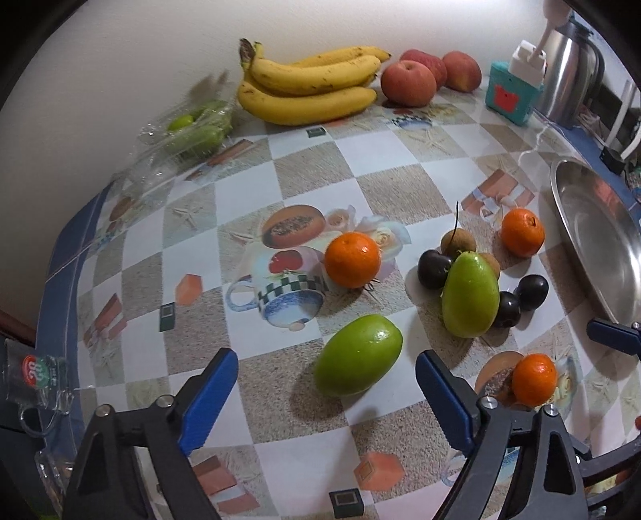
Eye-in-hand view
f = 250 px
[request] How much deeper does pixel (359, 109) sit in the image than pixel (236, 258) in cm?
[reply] ~4.9 centimetres
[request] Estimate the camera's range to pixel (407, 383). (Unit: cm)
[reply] ~14.1 centimetres
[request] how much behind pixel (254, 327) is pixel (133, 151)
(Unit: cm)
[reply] ~8.5 centimetres
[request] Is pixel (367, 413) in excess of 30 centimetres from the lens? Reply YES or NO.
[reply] NO
